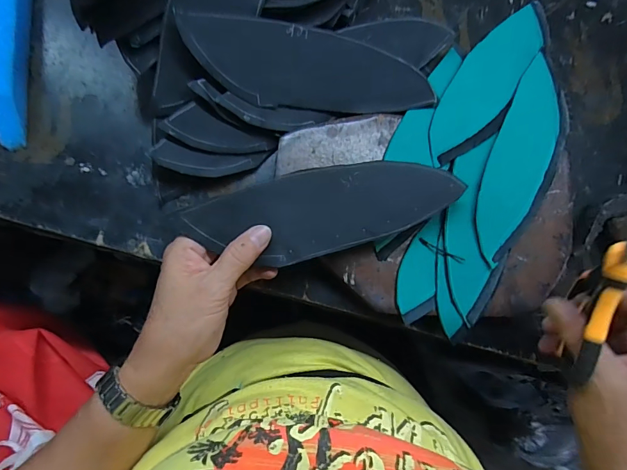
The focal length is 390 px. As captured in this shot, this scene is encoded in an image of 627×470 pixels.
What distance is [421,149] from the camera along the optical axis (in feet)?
1.129

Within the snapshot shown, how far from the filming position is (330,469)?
8.28 inches

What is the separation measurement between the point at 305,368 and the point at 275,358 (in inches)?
1.13

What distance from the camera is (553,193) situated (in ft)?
1.178

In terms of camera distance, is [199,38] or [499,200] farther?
[499,200]

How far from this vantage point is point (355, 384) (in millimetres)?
300

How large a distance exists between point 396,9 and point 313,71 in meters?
0.128

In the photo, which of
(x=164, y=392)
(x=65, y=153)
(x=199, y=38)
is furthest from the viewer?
(x=65, y=153)

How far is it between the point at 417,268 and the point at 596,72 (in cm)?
29.5

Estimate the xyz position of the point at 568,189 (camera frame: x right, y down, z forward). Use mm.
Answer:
(239, -43, 367)

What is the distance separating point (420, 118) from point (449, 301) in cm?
16.3

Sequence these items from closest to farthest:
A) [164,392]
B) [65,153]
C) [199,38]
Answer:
1. [164,392]
2. [199,38]
3. [65,153]

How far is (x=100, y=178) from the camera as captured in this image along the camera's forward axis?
32.9cm

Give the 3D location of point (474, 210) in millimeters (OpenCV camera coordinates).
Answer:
(137, -21, 331)

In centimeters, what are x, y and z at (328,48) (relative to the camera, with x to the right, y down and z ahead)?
(1.3, -16.2, 33.6)

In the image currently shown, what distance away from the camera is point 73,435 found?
0.838 feet

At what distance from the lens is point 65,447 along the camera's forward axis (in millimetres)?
254

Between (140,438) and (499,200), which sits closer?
(140,438)

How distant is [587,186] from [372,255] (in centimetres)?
23.2

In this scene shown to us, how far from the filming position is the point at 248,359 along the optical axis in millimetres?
354

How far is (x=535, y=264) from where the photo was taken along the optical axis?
34.9 centimetres

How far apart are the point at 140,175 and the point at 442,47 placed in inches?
11.90

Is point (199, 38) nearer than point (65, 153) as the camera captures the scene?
Yes
